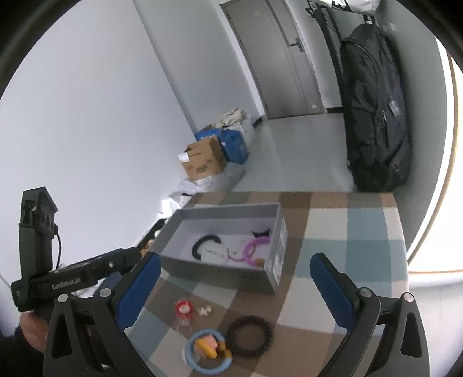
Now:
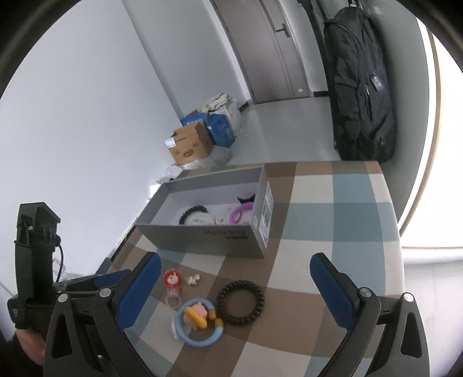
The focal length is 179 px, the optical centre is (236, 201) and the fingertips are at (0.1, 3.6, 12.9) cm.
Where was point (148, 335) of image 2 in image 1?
[157, 358]
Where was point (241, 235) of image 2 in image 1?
[254, 276]
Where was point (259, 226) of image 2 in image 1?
[273, 267]
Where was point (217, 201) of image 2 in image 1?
[231, 231]
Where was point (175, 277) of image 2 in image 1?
[187, 307]
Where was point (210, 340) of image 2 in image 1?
[219, 369]
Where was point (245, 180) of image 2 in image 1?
[260, 214]
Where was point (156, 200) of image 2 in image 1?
[169, 227]
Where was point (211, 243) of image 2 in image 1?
[224, 278]
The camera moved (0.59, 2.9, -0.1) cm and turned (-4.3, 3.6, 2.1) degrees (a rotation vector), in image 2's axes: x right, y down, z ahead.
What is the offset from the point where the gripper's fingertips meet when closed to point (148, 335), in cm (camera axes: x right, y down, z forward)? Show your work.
Match in image 1: (157, 358)
Lens distortion: too large to triangulate
Depth ~ 15.8 cm
Right of the camera ~ -11.2 cm
Down from the camera ~ 17.0 cm
Offset = (right, down, depth) - fingertips = (-11.2, 17.0, 15.8) - (0.1, 3.6, 12.9) = (-11.3, 13.4, 2.9) cm
Is that point where the fingertips would close? no
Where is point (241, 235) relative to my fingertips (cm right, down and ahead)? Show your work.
Match in image 1: (254, 276)
Lens distortion: too large to triangulate
Depth ~ 17.7 cm
Right of the camera = (x - centre x) * depth / focal length = (241 - 236) * 17.7 / 179 = 0.5 cm
Down from the camera = (y - centre y) * depth / focal length = (235 - 201) * 17.7 / 179 = 3.4 cm
Offset = (right, down, depth) - fingertips = (0.5, 3.4, 17.7) - (0.1, 3.6, 12.9) = (0.4, -0.2, 4.8) cm
Is that point where the fingertips would close? no
